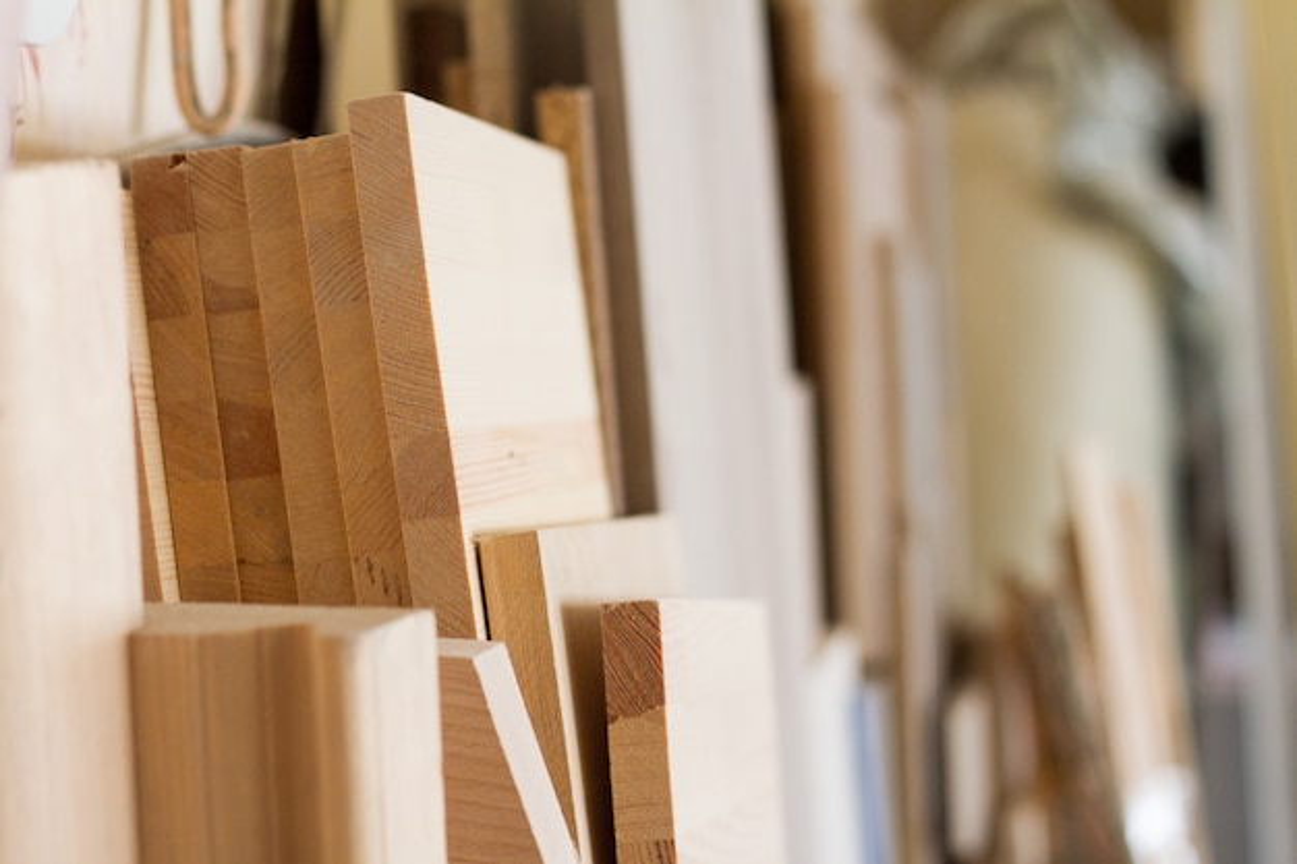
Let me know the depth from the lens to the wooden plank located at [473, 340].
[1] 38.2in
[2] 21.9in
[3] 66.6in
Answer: 1
